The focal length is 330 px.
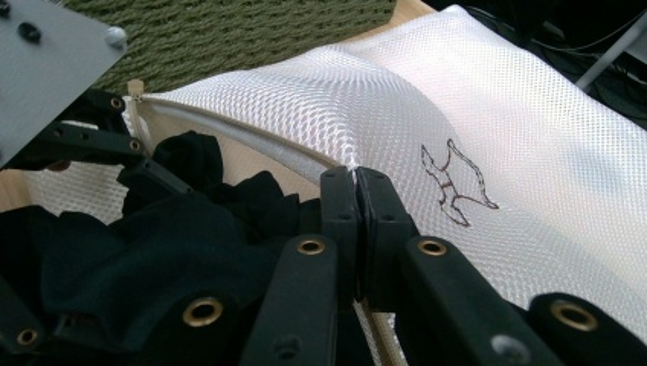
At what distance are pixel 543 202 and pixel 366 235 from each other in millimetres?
253

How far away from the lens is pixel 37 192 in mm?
207

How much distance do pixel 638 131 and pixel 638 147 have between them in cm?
1.6

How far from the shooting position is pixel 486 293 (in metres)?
0.059

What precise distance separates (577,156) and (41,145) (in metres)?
0.372

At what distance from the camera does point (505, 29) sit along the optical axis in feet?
4.730

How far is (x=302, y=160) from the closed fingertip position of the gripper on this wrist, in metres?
0.048

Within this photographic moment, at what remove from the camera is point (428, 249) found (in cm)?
7.5

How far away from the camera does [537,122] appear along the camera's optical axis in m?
0.312

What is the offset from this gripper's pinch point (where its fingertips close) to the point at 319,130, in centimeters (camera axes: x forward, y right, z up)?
(3.9, -1.0, 3.0)

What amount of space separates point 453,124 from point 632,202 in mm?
159

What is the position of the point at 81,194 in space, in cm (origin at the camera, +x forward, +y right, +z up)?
(20.6, -15.1, -0.7)

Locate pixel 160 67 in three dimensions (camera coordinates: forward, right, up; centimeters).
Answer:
(24.1, -11.9, 8.4)

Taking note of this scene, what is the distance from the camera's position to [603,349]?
0.051 m

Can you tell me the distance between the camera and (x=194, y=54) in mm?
252

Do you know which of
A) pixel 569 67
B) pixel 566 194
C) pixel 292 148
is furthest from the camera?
pixel 569 67

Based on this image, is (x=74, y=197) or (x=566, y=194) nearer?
(x=74, y=197)

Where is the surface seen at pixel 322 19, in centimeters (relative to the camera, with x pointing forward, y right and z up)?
(31.8, 0.0, 15.8)

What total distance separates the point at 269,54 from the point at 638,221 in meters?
0.342

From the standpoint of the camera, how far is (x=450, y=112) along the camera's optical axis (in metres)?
0.312

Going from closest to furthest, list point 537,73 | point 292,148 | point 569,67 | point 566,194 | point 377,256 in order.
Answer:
point 377,256
point 292,148
point 566,194
point 537,73
point 569,67

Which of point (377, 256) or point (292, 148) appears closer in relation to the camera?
point (377, 256)

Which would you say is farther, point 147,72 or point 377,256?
point 147,72

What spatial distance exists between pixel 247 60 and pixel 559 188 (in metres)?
0.289

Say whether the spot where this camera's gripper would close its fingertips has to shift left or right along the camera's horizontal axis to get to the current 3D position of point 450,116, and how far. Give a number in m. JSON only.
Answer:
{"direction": "right", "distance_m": 0.111}

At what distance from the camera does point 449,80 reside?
334mm

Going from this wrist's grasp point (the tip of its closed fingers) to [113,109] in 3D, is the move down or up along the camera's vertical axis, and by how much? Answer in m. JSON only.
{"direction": "up", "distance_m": 0.041}
